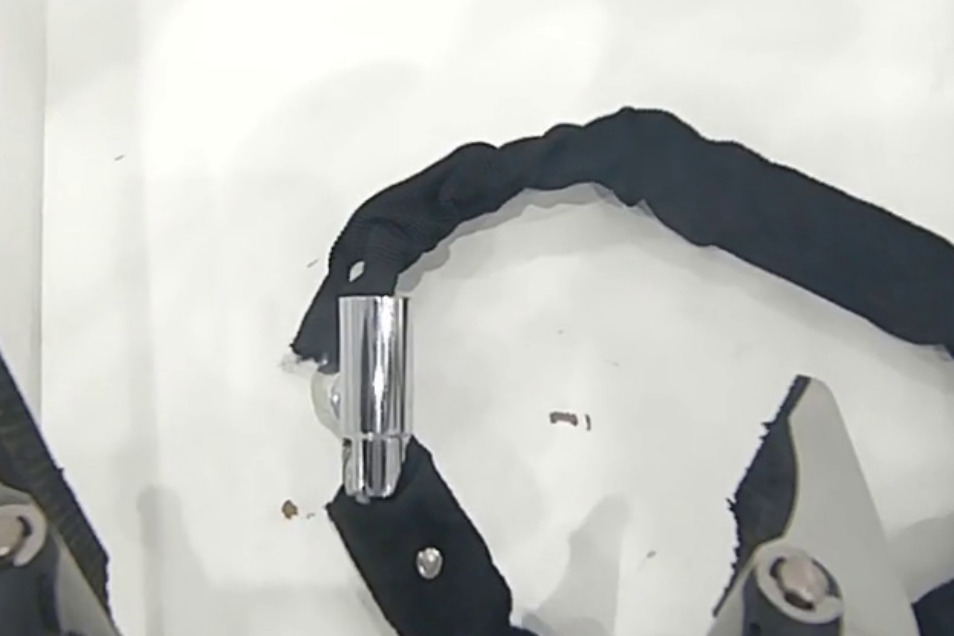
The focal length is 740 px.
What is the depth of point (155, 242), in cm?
23.3
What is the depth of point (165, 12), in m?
0.270
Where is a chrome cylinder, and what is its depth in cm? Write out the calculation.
Location: (376, 378)
Opposite edges: (373, 295), (373, 497)
Apparent size = 497 - 295 = 202 px
Physical size: about 4.9 cm
Distance from the camera = focal length * physical size / apparent size = 740 * 4.9 / 202 = 18.0 cm
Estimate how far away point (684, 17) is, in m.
0.269
